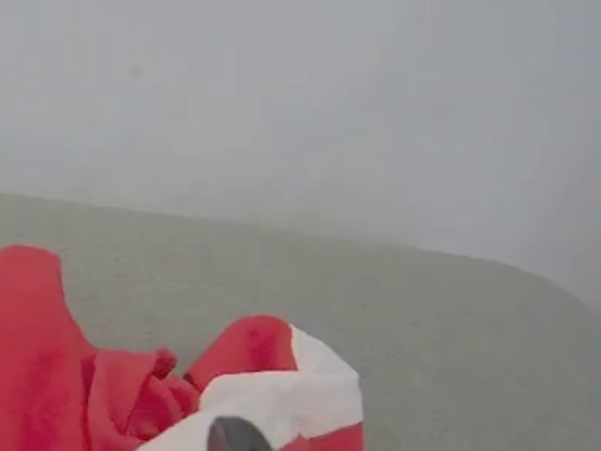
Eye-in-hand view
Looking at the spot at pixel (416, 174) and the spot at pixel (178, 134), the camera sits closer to the spot at pixel (178, 134).
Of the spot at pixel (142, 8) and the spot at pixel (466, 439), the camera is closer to the spot at pixel (466, 439).
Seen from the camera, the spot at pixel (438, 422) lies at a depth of 38.1 centimeters.
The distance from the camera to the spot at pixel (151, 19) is 54.8 centimeters.
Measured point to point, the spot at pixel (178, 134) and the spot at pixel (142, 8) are 11.3 centimeters apart.
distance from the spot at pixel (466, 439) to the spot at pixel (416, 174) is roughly 43.6 centimeters
